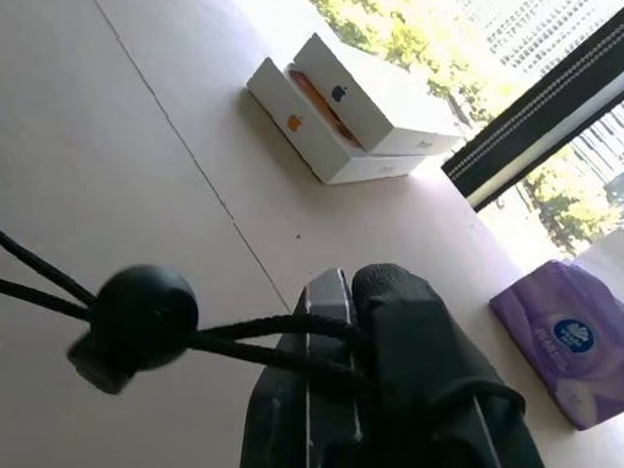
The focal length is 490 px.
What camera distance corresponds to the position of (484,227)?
2.200ft

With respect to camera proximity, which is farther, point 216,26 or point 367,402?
point 216,26

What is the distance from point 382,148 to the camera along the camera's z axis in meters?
0.36

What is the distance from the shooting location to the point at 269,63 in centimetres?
34.5

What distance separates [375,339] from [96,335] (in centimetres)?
4.0

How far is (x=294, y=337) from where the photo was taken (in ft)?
0.23

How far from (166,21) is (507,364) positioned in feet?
1.17

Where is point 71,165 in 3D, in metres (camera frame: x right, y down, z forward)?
(-0.096, -0.027, 0.194)

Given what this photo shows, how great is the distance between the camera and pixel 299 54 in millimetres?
362

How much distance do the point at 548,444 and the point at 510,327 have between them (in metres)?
0.10

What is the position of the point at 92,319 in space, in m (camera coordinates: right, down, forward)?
(-0.032, 0.013, 0.070)

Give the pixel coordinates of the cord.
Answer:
(257, 332)

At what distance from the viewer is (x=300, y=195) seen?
1.017ft

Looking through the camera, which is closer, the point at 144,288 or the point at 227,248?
the point at 144,288

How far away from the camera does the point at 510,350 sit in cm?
40.2

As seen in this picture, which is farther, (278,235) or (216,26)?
(216,26)

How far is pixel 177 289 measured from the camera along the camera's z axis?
0.244 feet

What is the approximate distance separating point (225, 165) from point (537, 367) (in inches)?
12.47
